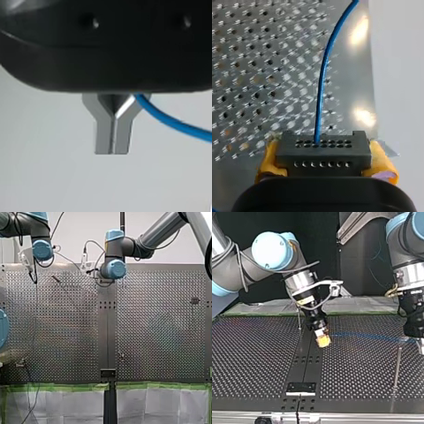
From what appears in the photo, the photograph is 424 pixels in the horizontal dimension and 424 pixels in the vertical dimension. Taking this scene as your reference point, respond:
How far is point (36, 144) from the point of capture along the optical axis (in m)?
1.444

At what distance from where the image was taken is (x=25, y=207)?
1.300 metres

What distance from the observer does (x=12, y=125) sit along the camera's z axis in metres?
1.531

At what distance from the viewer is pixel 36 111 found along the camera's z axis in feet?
5.059

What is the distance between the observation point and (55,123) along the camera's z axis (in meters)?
1.477

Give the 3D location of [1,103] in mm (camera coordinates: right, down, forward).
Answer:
(-410, -11, 1622)

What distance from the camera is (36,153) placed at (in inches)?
55.82

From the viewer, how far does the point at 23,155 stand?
1426 millimetres

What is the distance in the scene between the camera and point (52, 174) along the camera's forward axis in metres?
1.345

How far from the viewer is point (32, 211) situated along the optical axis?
1.284 meters
